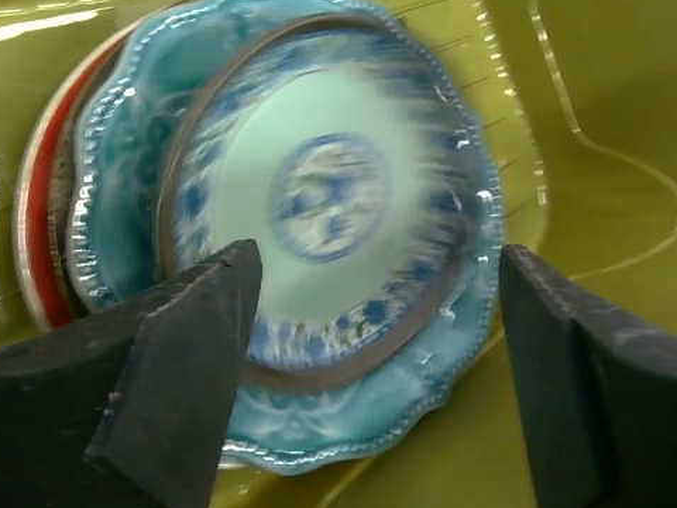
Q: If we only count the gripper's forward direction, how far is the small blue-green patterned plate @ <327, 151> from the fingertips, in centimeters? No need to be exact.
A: Approximately 9 centimeters
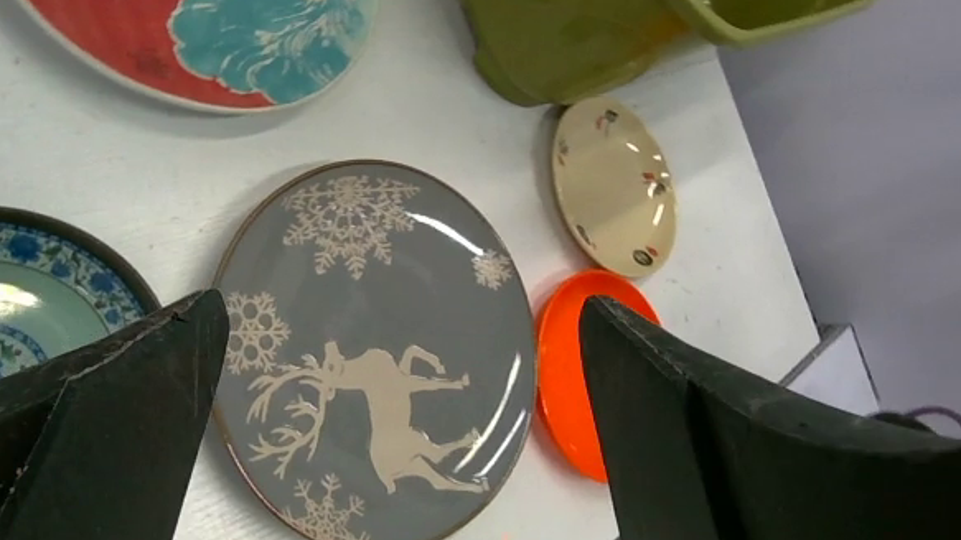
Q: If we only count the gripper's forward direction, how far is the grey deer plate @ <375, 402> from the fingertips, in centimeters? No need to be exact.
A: Approximately 7 centimeters
